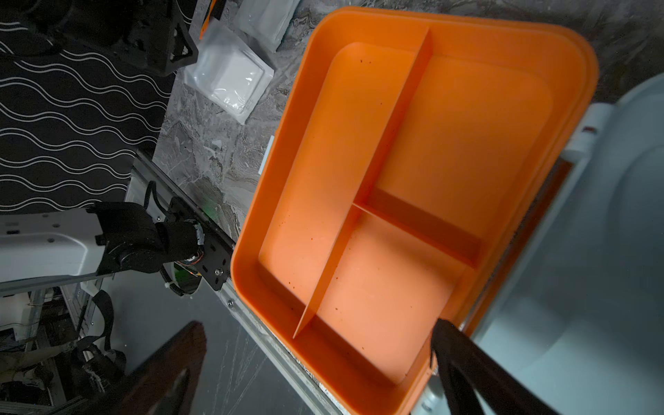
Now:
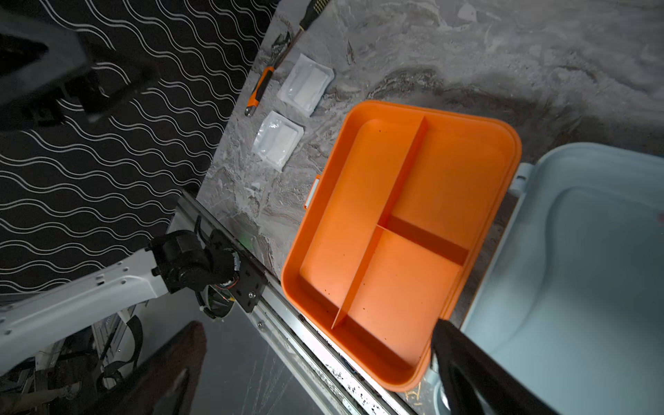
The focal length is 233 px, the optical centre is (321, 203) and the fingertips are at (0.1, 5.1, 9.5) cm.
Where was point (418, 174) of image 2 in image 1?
[415, 128]
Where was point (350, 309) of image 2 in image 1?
[320, 309]
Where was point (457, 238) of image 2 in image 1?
[468, 223]
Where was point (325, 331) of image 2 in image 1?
[285, 341]
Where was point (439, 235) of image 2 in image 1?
[443, 218]
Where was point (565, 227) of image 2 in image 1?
[638, 210]
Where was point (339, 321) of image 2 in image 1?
[304, 325]
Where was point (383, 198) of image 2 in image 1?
[363, 164]
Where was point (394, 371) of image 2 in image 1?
[373, 390]
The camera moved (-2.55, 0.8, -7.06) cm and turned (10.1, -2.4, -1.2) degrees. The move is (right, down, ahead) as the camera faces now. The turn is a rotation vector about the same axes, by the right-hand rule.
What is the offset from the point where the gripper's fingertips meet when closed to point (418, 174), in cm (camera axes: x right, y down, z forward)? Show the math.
Same point in image 1: (415, 128)
Lens distortion: small
With the camera's turn undone = (415, 128) rotated by (-10.1, 2.4, 1.2) degrees = (424, 172)
Parallax in x = 424 − 418 = 6 px, too small to triangulate
Depth ≈ 23.0 cm
Right of the camera ≈ 9.6 cm
Down from the camera ≈ -2.6 cm
Offset = (right, down, depth) − fingertips = (9.6, -2.6, 23.0) − (0.1, 5.1, 9.5) = (9.5, -7.7, 13.5) cm
Between the fingers? no
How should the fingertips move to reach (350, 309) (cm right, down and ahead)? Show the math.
Same point in image 1: (320, 309)
Lens distortion: small
With the camera's turn undone = (320, 309) rotated by (-10.1, 2.4, 1.2) degrees = (327, 364)
Parallax in y = 364 − 309 = 55 px
Pixels from centre = 364 − 203 = 161 px
Depth = (focal length × move down − pixels from centre × move ahead) ÷ parallax = (233 × 0.8 − 161 × (-7.06)) ÷ 55 = (186.4 − (-1136.66)) ÷ 55 = 1323.06 ÷ 55 = 24.1 cm
Right of the camera ≈ 3.0 cm
Down from the camera ≈ 10.4 cm
Offset = (right, down, depth) − fingertips = (3.0, 10.4, 24.1) − (0.1, 5.1, 9.5) = (2.9, 5.3, 14.6) cm
Between the fingers? no
